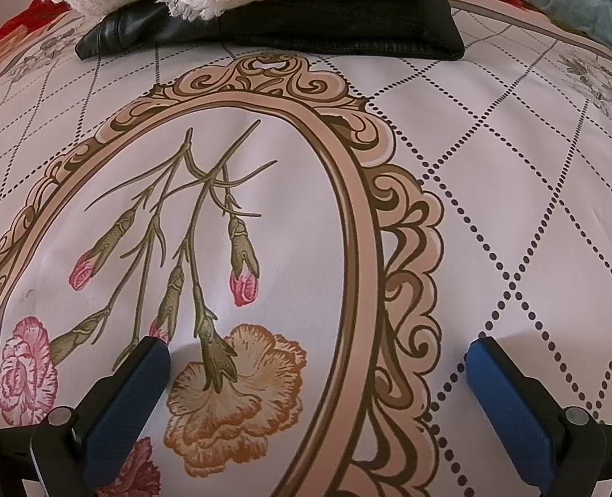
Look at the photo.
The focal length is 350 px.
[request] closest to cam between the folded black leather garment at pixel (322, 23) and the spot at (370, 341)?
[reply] the spot at (370, 341)
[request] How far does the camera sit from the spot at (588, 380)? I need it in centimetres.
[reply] 9.3 cm
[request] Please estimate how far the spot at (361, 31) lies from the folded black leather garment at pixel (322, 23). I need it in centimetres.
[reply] 3.0 cm
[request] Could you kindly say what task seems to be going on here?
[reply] The gripper is open above a printed fabric or sheet, perhaps about to handle it or something lying on it, though the exact task isn't clear.
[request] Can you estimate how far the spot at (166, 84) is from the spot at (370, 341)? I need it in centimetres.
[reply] 21.2 cm
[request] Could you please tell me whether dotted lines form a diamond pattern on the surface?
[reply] Yes, they do.
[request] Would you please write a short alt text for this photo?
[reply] A robot gripper's two fingers reach over a patterned cover printed with flowers in an ornate frame.
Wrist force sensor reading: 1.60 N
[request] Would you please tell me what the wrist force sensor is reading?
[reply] The wrist force sensor is reading 1.60 N.
